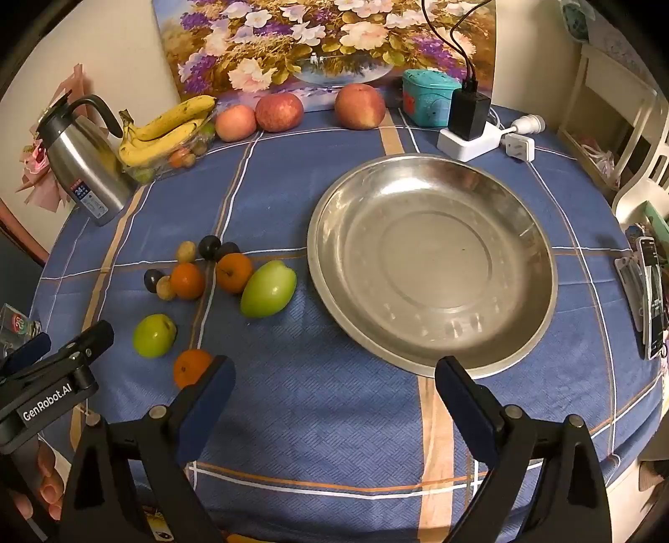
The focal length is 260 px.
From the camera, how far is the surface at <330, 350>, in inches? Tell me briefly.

Estimated at 7.7 inches.

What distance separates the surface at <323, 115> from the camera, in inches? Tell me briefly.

Somewhere near 14.4 inches.

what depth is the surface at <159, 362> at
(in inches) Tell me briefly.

The camera is 8.0 inches from the surface at <159, 362>.

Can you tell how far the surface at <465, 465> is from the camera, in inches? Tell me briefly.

Somewhere near 5.5 inches.

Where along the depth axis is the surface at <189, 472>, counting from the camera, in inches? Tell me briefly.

Close to 6.0 inches.

